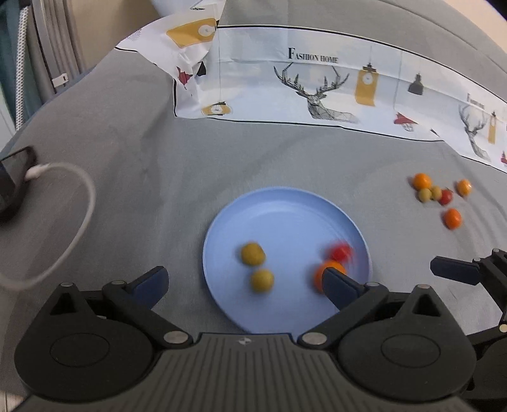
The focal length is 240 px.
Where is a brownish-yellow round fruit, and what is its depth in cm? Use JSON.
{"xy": [252, 254], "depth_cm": 25.3}
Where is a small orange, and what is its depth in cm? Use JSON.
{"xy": [449, 216], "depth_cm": 30.7}
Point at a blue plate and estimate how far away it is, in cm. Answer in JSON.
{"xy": [294, 225], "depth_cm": 29.6}
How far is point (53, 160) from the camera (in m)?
0.153
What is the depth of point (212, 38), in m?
0.415
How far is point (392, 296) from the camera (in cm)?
8.3
